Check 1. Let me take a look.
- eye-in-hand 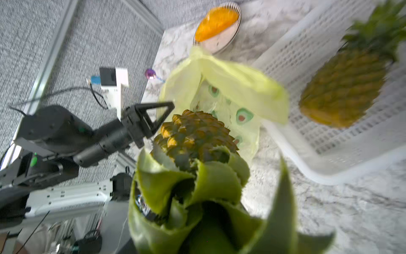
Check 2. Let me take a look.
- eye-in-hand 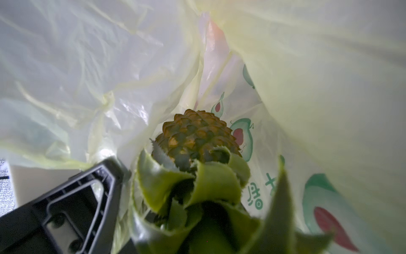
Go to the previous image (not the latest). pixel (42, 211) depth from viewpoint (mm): 387
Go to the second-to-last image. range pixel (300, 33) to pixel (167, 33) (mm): 741
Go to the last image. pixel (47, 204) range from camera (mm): 103
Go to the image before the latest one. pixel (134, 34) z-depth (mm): 778
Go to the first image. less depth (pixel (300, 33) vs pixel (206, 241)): pixel (206, 241)
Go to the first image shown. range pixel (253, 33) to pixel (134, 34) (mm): 632
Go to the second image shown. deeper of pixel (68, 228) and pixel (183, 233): pixel (68, 228)
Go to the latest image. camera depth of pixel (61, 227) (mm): 99
